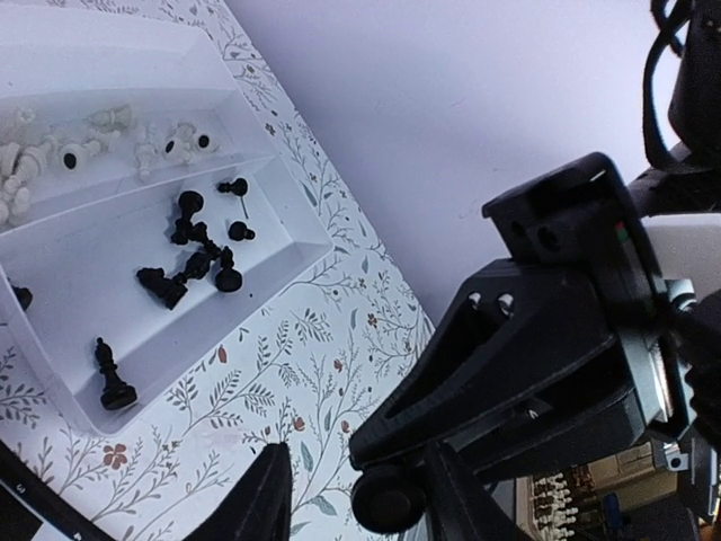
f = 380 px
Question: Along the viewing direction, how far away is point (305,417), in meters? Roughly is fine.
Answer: That's 0.28 m.

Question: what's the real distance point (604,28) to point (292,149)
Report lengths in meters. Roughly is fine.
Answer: The distance is about 0.46 m.

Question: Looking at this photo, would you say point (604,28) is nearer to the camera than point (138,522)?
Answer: No.

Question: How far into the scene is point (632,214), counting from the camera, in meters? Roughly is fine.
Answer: Around 0.09 m.

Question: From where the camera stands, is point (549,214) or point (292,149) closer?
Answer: The nearer one is point (549,214).

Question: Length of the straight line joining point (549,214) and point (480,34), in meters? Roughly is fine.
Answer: The distance is about 0.47 m.

